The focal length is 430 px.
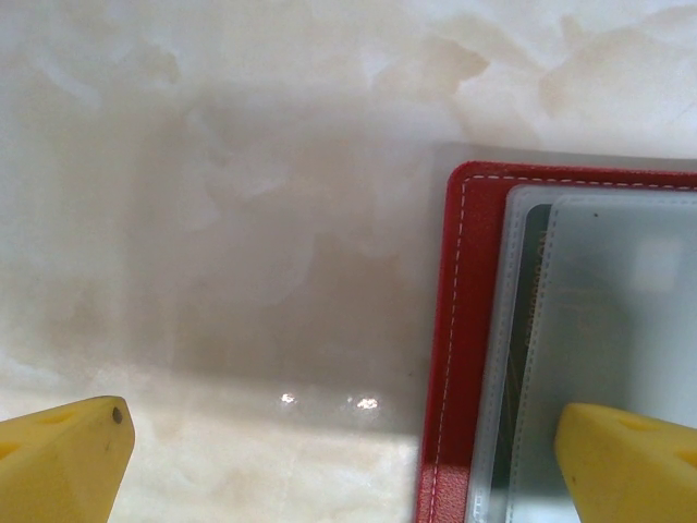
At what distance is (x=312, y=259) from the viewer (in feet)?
0.338

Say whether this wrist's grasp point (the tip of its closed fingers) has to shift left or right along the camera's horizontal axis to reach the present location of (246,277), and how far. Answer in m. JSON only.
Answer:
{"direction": "left", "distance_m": 0.024}

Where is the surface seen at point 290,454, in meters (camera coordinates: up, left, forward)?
(-0.050, 0.014, 0.113)

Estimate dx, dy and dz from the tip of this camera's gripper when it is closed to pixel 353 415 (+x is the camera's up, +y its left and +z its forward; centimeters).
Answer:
(-0.4, -0.2, 1.5)

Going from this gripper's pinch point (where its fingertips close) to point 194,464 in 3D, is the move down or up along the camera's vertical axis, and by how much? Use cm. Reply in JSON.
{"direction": "down", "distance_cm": 2.1}

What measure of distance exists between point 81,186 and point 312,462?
3.62 inches

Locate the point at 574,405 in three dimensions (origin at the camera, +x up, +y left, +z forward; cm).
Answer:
(-3.0, -4.9, 8.9)

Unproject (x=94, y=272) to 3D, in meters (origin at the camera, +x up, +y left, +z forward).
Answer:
(-0.002, 0.064, 0.110)

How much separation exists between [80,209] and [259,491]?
88 millimetres

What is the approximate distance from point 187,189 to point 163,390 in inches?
2.12

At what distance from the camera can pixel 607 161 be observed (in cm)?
9.2

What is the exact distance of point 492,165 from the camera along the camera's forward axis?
9.4 cm

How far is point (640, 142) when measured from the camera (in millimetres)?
91

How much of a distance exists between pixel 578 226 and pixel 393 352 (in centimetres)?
4.9

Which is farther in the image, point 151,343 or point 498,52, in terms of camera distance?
point 151,343

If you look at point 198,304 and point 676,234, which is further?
point 198,304

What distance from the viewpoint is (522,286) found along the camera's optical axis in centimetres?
9.0

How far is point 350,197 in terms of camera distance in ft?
0.326

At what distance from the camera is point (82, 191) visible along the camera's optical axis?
10.6 centimetres

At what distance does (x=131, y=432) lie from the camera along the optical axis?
3.70 inches

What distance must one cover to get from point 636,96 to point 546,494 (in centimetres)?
9.2

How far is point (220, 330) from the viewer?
0.109 meters

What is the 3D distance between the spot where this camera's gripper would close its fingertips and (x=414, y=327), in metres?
0.027

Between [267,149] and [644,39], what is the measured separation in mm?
83

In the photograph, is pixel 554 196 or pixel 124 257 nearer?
pixel 554 196
